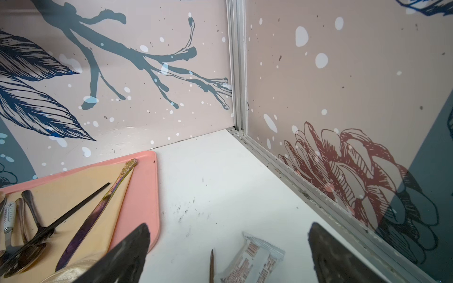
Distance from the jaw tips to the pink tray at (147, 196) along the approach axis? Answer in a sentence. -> The forward distance from the fingertips along the tool axis to the pink tray at (147, 196) is 16.0 cm.
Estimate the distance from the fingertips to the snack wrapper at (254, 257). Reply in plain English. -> Straight-line range from the fingertips to the snack wrapper at (254, 257): 12.6 cm.
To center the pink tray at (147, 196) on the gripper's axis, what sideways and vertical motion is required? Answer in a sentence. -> The sideways and vertical offset from the gripper's axis to the pink tray at (147, 196) is 15.1 cm to the left and 13.4 cm down.
